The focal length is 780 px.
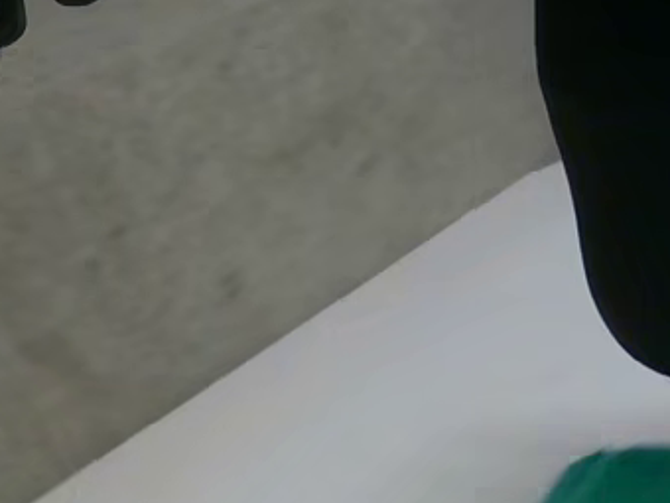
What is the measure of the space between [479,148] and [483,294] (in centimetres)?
33.8

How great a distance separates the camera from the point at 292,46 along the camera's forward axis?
0.793 m

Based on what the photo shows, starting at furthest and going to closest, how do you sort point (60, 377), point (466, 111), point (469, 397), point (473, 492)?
point (466, 111), point (60, 377), point (469, 397), point (473, 492)

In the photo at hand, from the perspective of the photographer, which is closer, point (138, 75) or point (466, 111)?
point (138, 75)

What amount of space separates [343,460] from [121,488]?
20.7 centimetres

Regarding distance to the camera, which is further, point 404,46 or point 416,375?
point 404,46

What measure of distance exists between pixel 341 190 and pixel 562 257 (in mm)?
260

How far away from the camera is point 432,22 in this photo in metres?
0.899

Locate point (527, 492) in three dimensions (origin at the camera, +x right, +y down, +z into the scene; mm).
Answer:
(86, 109, 361)

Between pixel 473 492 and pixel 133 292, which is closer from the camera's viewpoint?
pixel 473 492

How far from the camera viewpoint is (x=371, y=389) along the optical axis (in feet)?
1.777

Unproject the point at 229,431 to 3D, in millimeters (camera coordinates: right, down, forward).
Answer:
(-80, 137, 581)

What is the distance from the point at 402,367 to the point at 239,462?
133 mm

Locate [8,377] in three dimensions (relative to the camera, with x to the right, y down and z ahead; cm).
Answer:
(-27.4, 10.6, 61.9)

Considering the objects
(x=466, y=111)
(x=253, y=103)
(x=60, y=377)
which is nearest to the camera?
(x=60, y=377)

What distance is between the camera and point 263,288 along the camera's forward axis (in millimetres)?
759

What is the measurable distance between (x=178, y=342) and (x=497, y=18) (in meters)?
0.550

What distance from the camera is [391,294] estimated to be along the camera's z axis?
29.16 inches

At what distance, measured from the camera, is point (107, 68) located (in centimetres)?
68.2

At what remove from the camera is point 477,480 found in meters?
0.385

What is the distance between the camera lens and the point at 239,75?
2.486 ft

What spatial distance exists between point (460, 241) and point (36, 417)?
0.446 m

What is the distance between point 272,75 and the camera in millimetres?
779
